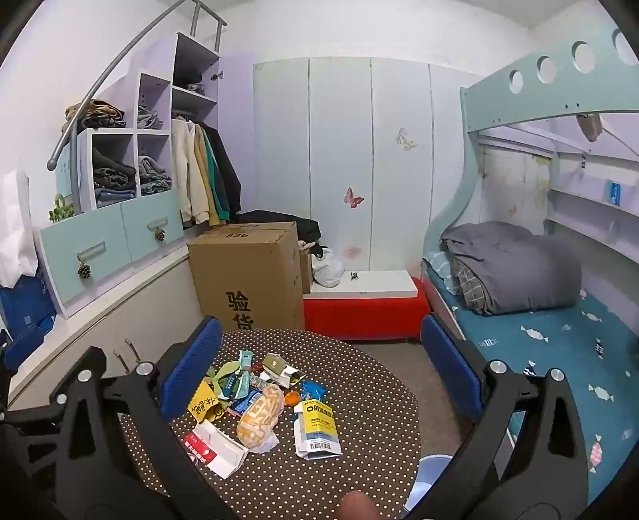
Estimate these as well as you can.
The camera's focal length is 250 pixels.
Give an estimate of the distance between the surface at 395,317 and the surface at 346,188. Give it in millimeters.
853 mm or so.

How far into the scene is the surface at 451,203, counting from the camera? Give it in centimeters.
It's roughly 146.0 cm from the lens.

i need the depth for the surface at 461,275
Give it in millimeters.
Depth: 1094 mm.

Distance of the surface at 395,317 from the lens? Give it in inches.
The surface at 395,317 sits about 54.1 in away.

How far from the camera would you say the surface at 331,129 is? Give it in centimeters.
Estimated at 142.8 cm.

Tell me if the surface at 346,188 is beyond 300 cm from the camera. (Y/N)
N

